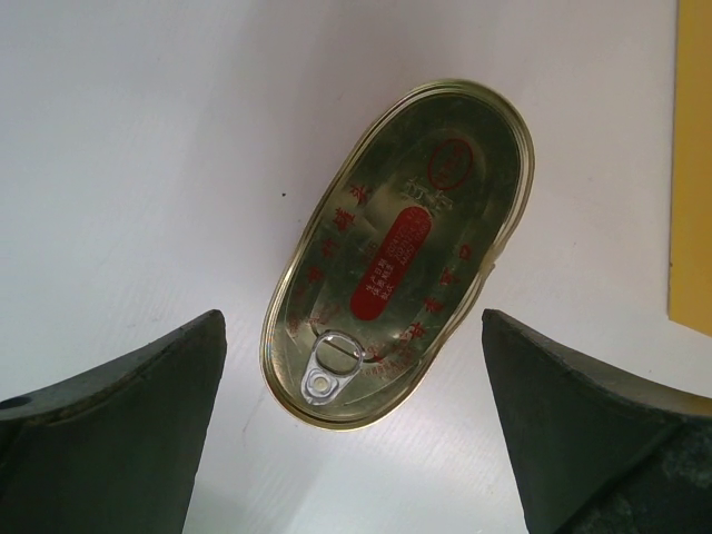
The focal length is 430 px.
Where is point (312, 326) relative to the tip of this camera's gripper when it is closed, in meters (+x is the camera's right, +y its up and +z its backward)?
(-0.017, -0.005, -0.027)

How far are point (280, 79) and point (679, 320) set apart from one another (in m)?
0.269

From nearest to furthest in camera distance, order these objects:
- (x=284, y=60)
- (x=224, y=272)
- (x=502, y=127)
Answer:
(x=502, y=127) → (x=284, y=60) → (x=224, y=272)

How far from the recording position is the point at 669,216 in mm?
250

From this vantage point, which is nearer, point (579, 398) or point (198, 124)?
point (579, 398)

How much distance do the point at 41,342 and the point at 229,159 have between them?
163 millimetres

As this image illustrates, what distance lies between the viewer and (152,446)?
96 millimetres

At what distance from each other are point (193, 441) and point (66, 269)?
0.191 metres

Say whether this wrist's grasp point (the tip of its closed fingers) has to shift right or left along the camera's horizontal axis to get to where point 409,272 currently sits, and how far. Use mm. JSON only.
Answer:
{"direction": "right", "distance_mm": 22}

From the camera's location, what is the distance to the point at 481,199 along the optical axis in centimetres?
16.3

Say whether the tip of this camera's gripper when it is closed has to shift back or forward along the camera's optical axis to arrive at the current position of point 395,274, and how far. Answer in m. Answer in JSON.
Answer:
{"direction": "forward", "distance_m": 0.023}

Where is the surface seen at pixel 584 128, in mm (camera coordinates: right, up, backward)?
(126, 78, -241)

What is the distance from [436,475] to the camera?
0.283m

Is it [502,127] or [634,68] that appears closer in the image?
[502,127]

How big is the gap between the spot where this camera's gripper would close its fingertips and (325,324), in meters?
0.029

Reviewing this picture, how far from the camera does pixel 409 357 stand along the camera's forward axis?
0.177 metres

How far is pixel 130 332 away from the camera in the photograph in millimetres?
261

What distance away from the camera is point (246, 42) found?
231 millimetres

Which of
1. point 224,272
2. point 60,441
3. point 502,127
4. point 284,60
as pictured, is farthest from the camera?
point 224,272

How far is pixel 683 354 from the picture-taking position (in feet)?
0.877

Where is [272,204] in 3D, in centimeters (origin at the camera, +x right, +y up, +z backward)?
(-5.0, 3.6, -24.7)

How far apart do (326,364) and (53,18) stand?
23.3 centimetres

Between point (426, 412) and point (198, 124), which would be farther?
point (426, 412)

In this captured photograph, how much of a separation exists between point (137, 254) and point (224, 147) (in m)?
0.081

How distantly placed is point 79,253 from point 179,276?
6.0cm

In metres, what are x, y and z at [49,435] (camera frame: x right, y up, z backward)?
(-0.047, -0.025, -0.065)

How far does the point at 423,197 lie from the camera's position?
16.6 cm
